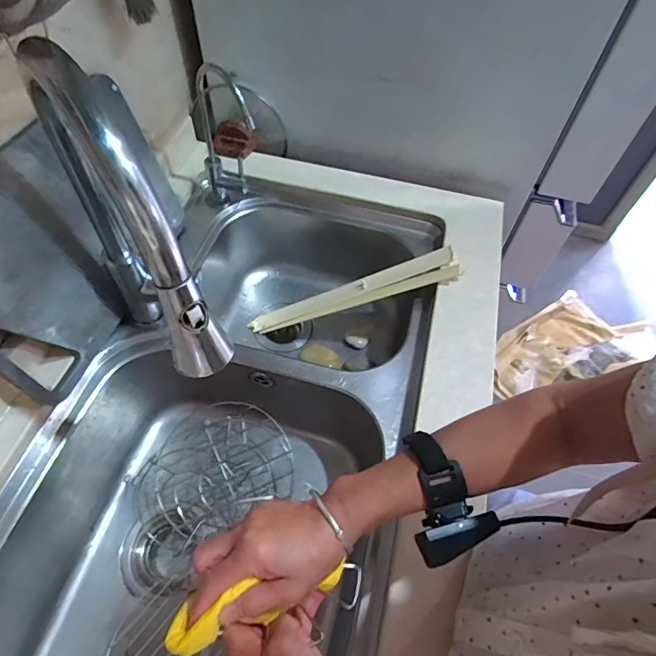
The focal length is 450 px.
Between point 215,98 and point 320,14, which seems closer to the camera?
point 320,14

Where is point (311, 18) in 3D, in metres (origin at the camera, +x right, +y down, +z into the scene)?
(-0.023, -0.418, 0.609)

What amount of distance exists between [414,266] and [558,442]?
396 millimetres

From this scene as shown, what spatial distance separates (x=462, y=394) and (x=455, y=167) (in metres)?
0.427

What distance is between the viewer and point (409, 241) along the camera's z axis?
78.1cm

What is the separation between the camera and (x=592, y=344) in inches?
62.25

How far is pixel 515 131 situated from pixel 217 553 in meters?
0.719

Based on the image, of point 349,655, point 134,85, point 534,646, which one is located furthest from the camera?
point 134,85

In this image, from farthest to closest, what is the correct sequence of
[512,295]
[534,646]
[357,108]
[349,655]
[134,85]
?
[512,295], [357,108], [134,85], [349,655], [534,646]

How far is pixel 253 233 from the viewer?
83.4 cm

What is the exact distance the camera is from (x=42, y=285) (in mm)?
522

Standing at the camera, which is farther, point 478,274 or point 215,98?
point 215,98

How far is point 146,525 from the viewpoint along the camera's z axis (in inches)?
26.27

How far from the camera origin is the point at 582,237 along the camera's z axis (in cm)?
186.5

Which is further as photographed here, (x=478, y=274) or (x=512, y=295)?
(x=512, y=295)

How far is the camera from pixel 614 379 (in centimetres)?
35.4

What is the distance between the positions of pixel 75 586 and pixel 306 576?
45.6 cm

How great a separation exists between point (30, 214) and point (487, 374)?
58.1cm

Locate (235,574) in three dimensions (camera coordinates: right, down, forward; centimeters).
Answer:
(-7.1, 18.9, 34.6)

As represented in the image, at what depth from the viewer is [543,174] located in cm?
85.8

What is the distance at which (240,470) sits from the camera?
68.6 centimetres

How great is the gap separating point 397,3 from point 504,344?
4.234 ft

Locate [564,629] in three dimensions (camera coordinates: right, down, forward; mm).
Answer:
(156, 199, 298)
